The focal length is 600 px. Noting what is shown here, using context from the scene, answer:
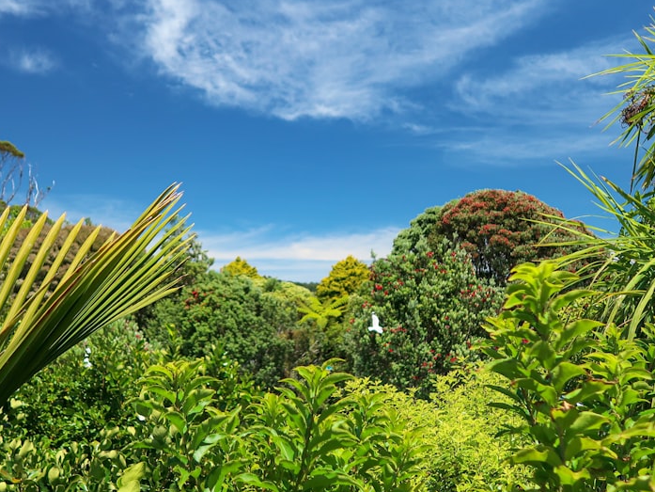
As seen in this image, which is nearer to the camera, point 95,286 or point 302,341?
point 95,286

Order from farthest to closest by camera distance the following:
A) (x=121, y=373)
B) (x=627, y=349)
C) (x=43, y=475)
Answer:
1. (x=121, y=373)
2. (x=43, y=475)
3. (x=627, y=349)

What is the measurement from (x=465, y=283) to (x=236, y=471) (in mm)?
9806

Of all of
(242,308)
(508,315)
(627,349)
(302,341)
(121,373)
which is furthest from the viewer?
(302,341)

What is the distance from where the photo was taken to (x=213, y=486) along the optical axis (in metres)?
1.57

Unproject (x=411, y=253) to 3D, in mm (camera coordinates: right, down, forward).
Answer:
(1552, 143, 11357)

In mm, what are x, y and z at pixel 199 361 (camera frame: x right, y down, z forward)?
(-416, 375, 1906)

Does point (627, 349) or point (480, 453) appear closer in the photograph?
point (627, 349)

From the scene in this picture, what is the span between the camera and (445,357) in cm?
1054

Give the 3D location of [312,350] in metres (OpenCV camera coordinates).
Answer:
(-0.45, 2.98, 17.02)

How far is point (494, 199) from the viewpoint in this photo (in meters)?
14.7

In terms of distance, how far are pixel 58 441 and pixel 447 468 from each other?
3.32m

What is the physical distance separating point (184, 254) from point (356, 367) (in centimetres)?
1006

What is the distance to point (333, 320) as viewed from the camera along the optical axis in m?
24.8

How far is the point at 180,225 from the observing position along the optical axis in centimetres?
141

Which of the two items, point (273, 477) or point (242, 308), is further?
point (242, 308)

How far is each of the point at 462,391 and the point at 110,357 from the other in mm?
4351

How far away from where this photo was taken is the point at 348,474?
1710 mm

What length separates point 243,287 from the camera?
45.8ft

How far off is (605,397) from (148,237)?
114cm

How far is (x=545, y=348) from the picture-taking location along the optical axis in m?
1.07

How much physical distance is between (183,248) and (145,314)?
1558cm

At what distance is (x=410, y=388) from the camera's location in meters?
10.2
